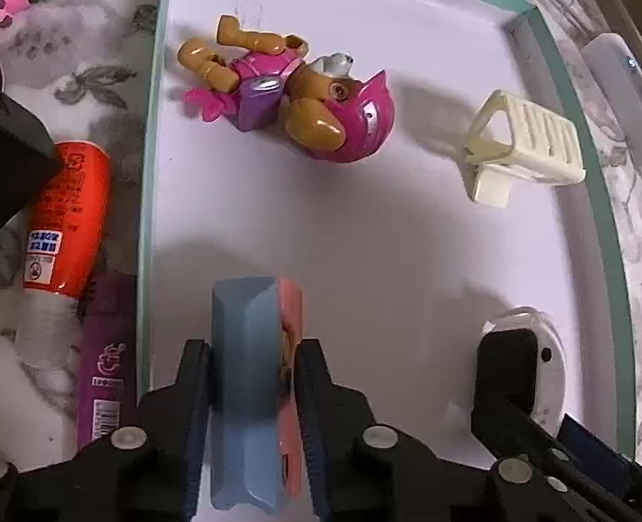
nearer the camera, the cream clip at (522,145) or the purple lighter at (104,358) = purple lighter
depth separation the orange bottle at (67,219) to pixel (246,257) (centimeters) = 3.7
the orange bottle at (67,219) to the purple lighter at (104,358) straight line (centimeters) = 4.6
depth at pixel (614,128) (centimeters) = 30.0
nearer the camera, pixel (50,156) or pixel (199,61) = pixel (50,156)
